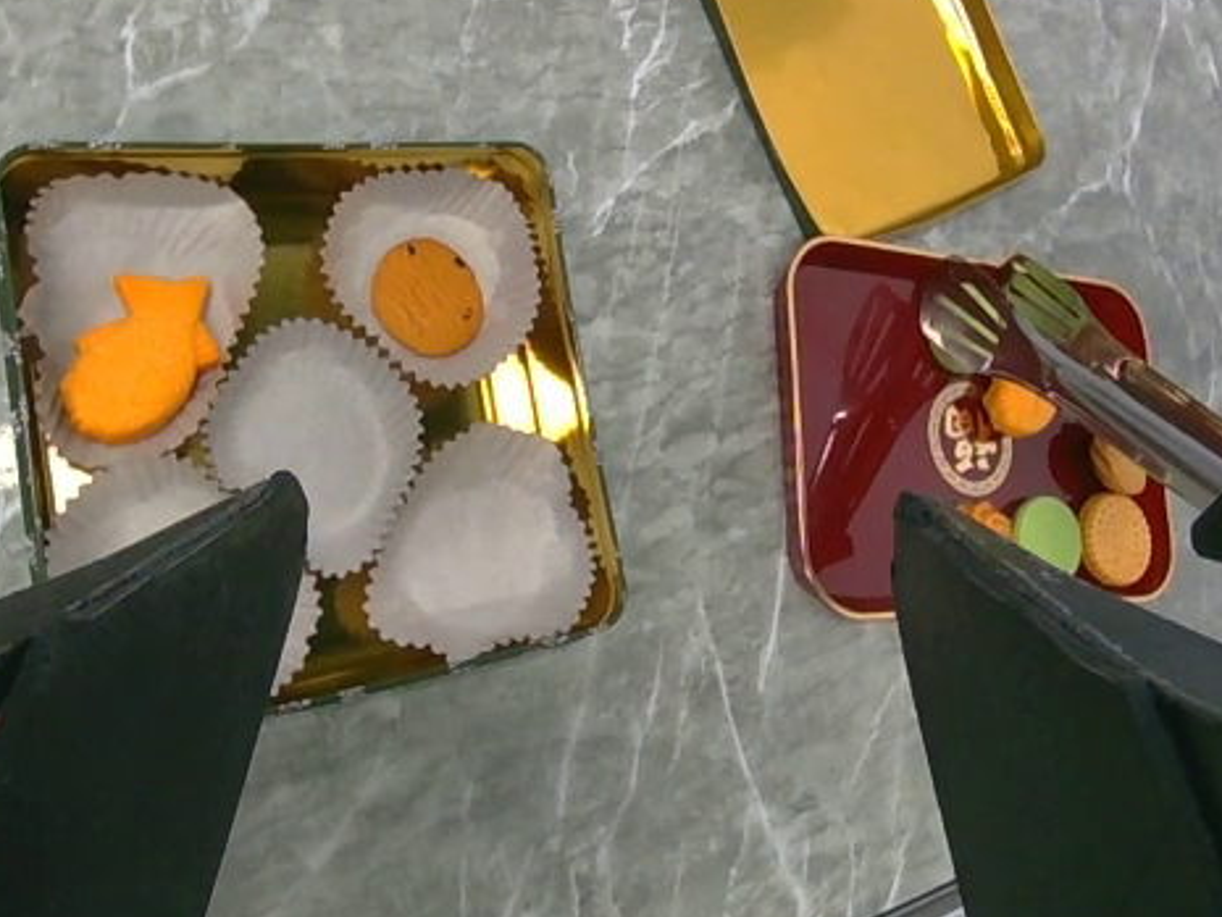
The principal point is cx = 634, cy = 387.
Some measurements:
Output the position of the orange fish-shaped cookie relative to the camera: x, y, z in centimetres, axes x right, y down, z forward.
=> (-15.2, -0.9, 31.5)
